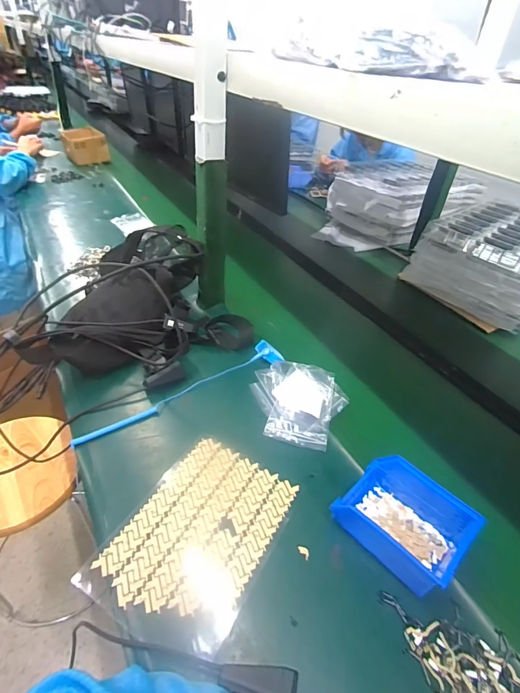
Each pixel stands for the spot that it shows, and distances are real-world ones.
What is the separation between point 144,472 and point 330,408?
1.000 ft

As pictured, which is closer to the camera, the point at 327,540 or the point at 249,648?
the point at 249,648

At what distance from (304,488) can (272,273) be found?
2.537 ft

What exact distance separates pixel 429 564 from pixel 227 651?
25.5 centimetres

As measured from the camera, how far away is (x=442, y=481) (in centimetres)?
58.3

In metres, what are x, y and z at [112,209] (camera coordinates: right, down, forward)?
(-0.475, -0.440, 1.216)

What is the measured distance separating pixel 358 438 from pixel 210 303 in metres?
0.404

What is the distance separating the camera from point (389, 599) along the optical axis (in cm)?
43.2

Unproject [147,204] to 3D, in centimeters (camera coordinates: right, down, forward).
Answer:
(-40.8, -51.5, 136.9)

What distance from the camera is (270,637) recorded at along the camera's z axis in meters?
0.404

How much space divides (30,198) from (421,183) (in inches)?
50.91

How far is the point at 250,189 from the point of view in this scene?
123.8 cm

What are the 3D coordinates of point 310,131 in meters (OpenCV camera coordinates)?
(0.269, -1.142, 2.008)

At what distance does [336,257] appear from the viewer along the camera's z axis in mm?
1200

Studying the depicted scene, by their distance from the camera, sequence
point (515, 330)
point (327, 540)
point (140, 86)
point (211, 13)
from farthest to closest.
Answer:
point (140, 86)
point (515, 330)
point (211, 13)
point (327, 540)

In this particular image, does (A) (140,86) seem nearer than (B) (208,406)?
No

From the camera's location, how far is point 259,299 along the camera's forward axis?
35.74 inches

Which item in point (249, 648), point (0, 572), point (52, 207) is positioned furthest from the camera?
point (52, 207)

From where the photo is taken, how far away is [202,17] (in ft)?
1.822

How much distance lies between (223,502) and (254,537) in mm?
61

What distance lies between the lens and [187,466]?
1.791ft

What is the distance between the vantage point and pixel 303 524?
19.33 inches

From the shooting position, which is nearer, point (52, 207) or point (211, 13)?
point (211, 13)
